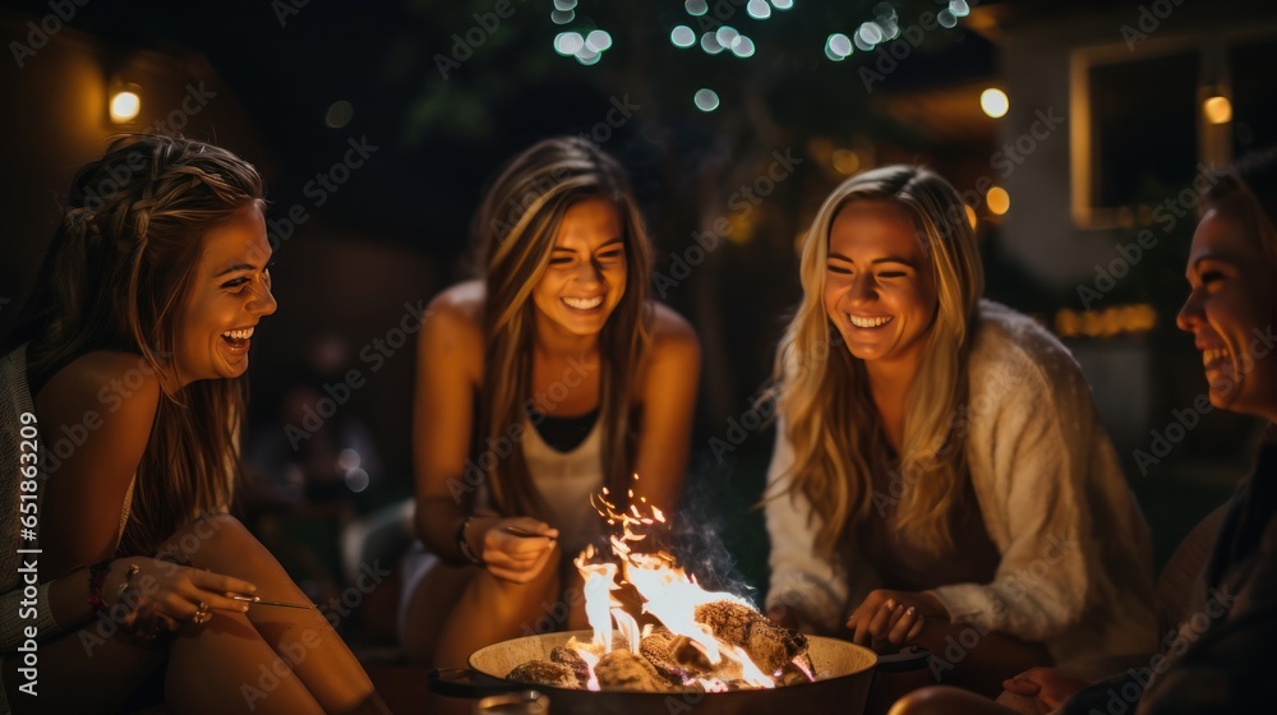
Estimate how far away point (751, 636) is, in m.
2.623
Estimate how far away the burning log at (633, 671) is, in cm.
255.7
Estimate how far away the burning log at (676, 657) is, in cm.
264.6
